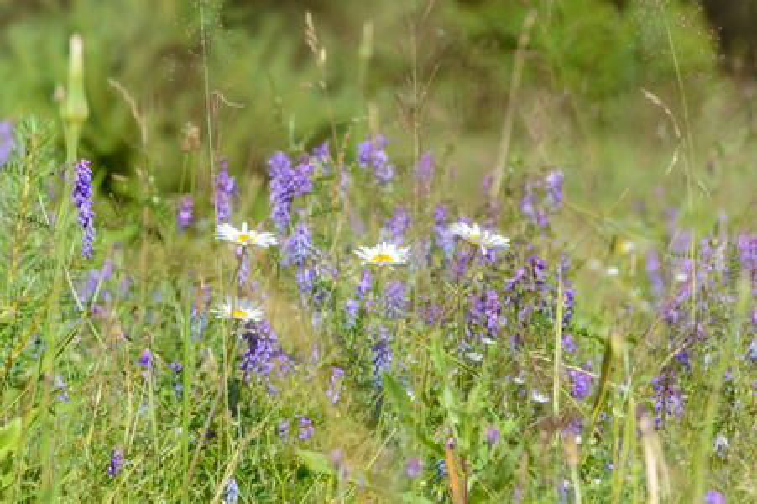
- How long would the daisy flower head located at (479, 236) be if I held it up to a ruler?
- 4.6 cm
- Quick question, how long is the clump of purple flowers located at (84, 205)?
- 7.1 cm
- Work out how far the clump of purple flowers located at (84, 205) is from the camera's viewpoint.
- 92.4 cm
- wondering how long the white daisy flower located at (244, 236) is
- 4.5 cm
